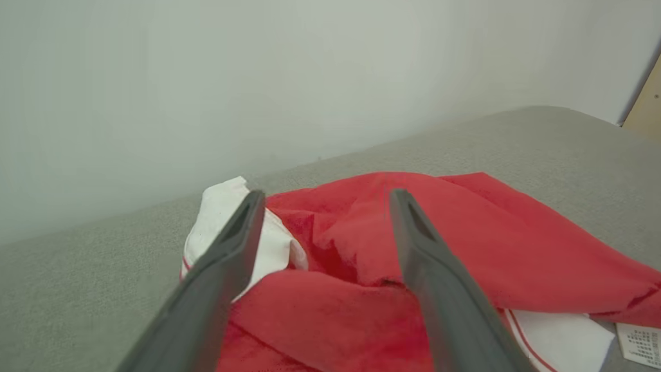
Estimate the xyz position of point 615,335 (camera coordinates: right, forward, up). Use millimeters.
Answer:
(188, 207, -99)

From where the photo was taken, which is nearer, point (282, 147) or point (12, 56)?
point (12, 56)

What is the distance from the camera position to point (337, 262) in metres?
0.226

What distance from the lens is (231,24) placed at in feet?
1.257

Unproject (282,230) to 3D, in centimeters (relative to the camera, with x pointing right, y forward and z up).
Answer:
(-3.5, 22.8, -3.2)

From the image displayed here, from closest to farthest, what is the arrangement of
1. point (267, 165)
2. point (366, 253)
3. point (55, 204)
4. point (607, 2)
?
point (366, 253) < point (55, 204) < point (267, 165) < point (607, 2)

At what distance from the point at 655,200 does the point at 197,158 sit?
22.38 inches

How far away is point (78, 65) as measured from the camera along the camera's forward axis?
0.327 metres

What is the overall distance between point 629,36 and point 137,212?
1.354 m

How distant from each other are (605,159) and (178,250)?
525 millimetres

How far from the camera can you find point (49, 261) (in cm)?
24.1

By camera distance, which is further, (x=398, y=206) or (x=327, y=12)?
(x=327, y=12)

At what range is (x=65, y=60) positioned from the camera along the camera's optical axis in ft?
1.045

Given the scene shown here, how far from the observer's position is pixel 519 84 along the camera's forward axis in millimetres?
748

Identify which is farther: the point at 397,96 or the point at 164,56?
the point at 397,96

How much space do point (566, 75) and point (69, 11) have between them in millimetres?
1072

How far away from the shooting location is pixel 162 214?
0.297m

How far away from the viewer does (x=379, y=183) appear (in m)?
0.274

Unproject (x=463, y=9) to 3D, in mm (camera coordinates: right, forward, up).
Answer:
(241, 554, 321)

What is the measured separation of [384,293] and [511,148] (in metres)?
0.355

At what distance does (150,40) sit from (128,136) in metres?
0.124

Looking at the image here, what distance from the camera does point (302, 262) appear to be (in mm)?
220

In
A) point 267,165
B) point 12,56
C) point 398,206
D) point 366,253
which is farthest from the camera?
point 267,165
